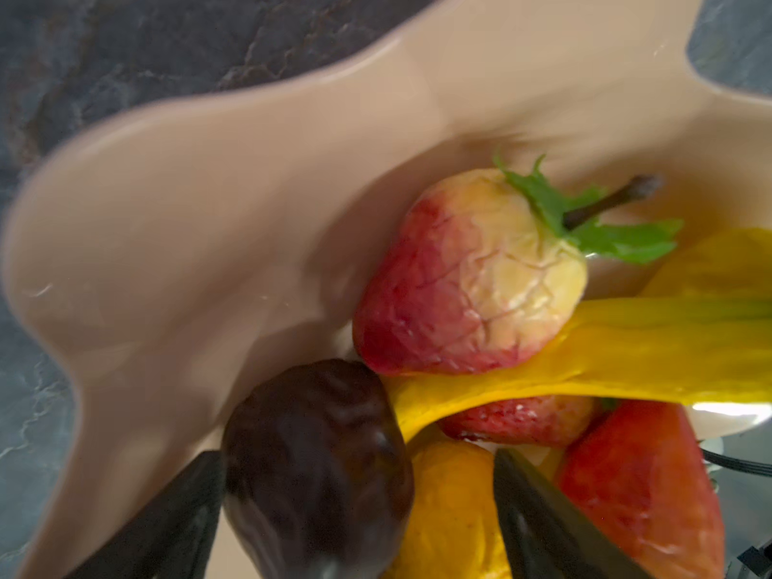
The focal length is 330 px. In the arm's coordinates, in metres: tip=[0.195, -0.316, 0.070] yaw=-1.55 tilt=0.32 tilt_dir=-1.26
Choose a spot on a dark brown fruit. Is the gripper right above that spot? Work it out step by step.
Dark brown fruit: pixel (319, 465)
Going straight down, the gripper lands at: (348, 469)
Gap right in the image ≈ -0.010 m
Gap up in the image ≈ 0.010 m
Image right, in the arm's axes = (cos(yaw), sin(yaw)) = (cos(-1.55), sin(-1.55)) = (0.021, -1.000)
Image up, in the arm's axes = (-sin(yaw), cos(yaw)) = (1.000, 0.021)
Move = gap right · image right + gap up · image up = -0.010 · (0.021, -1.000) + 0.010 · (1.000, 0.021) = (0.010, 0.010) m
Goal = tip + move = (0.195, -0.316) + (0.010, 0.010) = (0.205, -0.306) m
Distance to move = √(0.010² + 0.010²) = 0.014 m
Lined up (within 0.02 m)? 0.014 < 0.02, so yes
